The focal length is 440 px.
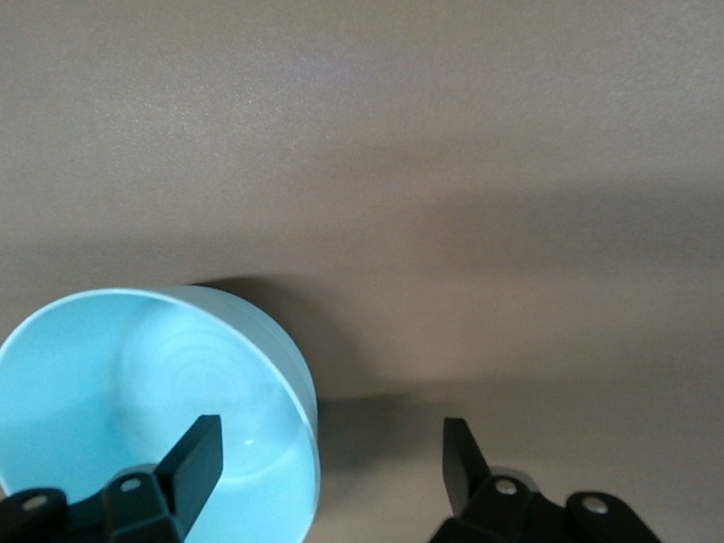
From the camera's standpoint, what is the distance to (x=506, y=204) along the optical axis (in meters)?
0.156

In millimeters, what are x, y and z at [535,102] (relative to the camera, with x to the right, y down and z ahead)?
(58, -58, 147)

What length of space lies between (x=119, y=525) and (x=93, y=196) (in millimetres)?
129

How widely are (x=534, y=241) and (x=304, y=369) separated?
9.8cm

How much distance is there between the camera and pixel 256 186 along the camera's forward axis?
0.165 meters

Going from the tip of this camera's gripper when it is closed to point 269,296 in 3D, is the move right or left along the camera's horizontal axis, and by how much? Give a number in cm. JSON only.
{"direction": "left", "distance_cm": 2.7}

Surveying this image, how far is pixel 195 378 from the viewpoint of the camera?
0.184 meters

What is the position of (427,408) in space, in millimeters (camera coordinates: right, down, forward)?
(25, 55, 177)

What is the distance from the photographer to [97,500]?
4.21 inches

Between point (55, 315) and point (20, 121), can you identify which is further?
point (20, 121)

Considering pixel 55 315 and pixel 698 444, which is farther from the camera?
pixel 698 444

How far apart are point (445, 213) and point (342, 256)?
0.136 ft

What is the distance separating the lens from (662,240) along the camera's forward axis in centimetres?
15.2

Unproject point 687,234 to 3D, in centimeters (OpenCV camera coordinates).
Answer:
(11.2, -1.3, 15.1)

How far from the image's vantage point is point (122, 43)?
159 mm

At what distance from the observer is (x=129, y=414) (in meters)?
0.192

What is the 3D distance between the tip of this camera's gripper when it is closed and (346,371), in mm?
24

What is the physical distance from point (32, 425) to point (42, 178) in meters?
0.097

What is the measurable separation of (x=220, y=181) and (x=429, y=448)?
136mm

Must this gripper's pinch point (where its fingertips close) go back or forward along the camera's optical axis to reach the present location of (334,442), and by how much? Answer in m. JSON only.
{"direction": "forward", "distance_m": 0.022}

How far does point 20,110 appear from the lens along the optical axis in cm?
16.9

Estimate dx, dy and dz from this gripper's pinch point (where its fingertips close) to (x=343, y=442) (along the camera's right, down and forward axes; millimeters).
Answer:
(2, 12, 22)

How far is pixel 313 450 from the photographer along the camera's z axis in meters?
0.134

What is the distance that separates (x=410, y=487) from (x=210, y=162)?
15.6 centimetres

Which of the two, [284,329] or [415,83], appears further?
[284,329]
